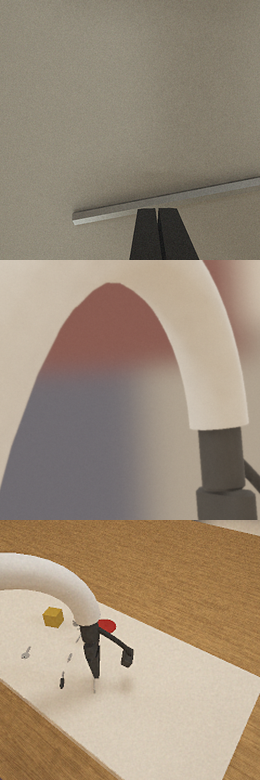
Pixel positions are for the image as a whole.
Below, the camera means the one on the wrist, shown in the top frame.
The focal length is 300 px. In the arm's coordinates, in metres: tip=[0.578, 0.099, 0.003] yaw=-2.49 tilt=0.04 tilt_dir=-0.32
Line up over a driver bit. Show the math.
Driver bit: pixel (170, 200)
Spot straight below the gripper: (152, 181)
Error right in the picture ≈ 0.008 m
Error up in the picture ≈ -0.006 m
Picture right, in the arm's axes = (cos(yaw), sin(yaw)) = (cos(-2.49), sin(-2.49)) = (-0.795, -0.606)
Picture up, in the arm's axes = (-sin(yaw), cos(yaw)) = (0.606, -0.795)
Move = error right * picture right + error up * picture up = 0.008 * (-0.795, -0.606) + (-0.006) * (0.606, -0.795) = (-0.010, 0.000) m
Goal = tip + move = (0.578, 0.099) + (-0.010, 0.000) = (0.568, 0.099) m
Distance to move = sqrt((-0.010)^2 + 0.000^2) = 0.010 m
Lined up before the move (within 0.02 m)? 0.010 < 0.02, so yes
